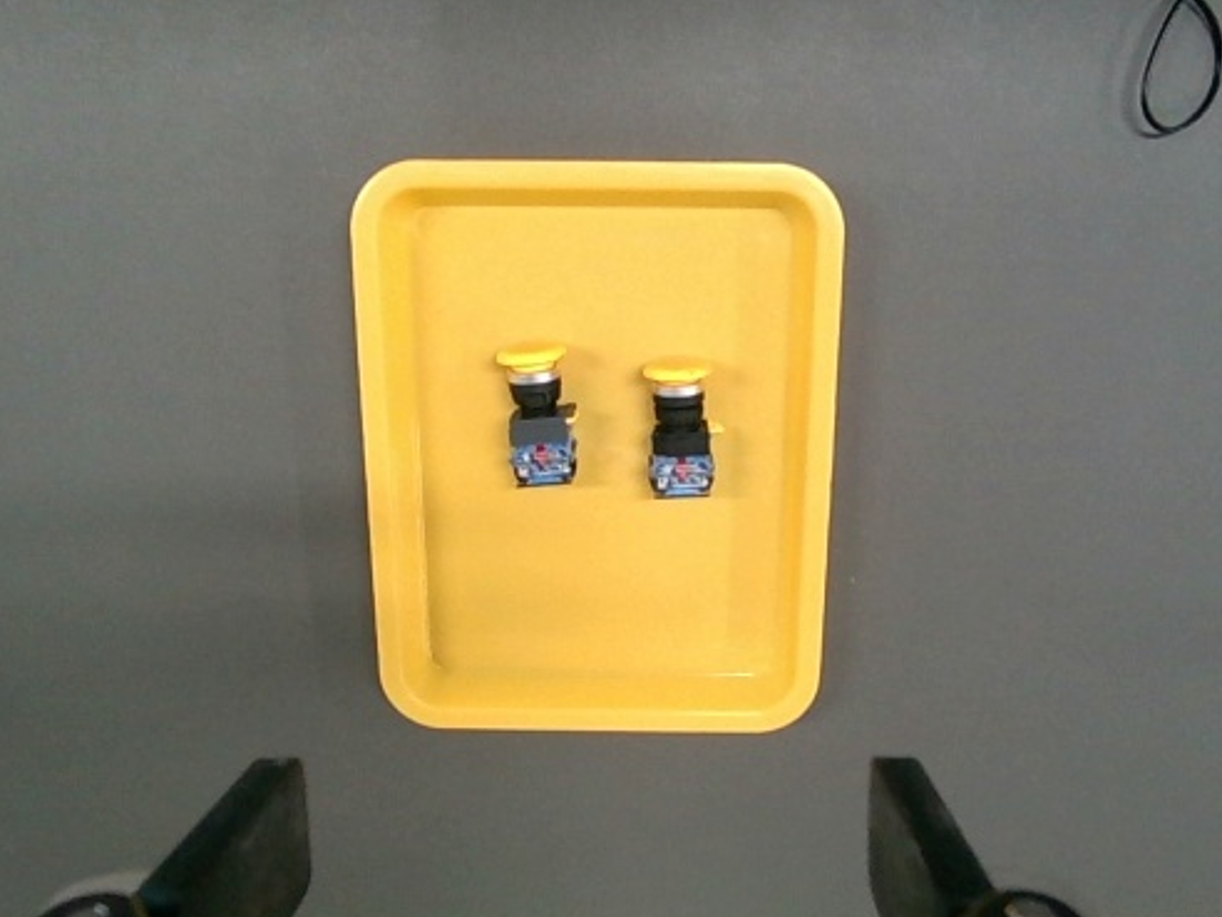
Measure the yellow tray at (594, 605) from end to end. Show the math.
True size ≈ 33.2 cm
Endpoints: (591, 729), (598, 163)
Size in the image = √((598 − 591)² + (729 − 163)²) = 566 px
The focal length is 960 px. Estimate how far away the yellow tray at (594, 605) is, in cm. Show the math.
Depth = focal length × true size / size in the image = 960 × 33.2 / 566 = 56.3 cm
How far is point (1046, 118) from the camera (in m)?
0.524
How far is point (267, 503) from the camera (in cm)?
58.8
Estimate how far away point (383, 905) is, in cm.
65.3
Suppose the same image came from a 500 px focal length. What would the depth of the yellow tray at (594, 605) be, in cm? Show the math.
Depth = focal length × true size / size in the image = 500 × 33.2 / 566 = 29.3 cm
